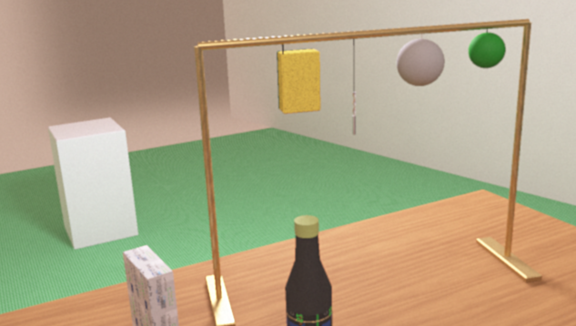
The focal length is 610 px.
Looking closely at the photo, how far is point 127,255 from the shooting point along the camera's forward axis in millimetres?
831

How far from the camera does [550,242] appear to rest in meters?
1.18

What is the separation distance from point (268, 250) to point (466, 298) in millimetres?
382

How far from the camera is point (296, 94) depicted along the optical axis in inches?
36.40

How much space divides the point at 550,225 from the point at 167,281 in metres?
0.83

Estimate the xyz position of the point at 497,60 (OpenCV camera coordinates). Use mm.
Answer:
(326, -160, 960)

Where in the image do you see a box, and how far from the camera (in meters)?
(154, 309), 0.783 meters

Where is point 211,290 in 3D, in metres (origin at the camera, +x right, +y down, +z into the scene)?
(-0.130, 0.216, 1.024)

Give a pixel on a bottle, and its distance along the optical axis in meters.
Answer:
(308,311), 0.752 meters

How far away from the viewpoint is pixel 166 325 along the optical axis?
0.80 m

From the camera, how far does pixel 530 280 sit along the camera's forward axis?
1036 mm

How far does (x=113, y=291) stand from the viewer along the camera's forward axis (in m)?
1.05

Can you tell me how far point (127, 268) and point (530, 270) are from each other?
675mm

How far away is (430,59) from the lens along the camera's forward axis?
0.92 metres

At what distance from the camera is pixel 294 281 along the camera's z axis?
75.5cm

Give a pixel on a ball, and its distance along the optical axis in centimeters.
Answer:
[487,50], 95.1 centimeters
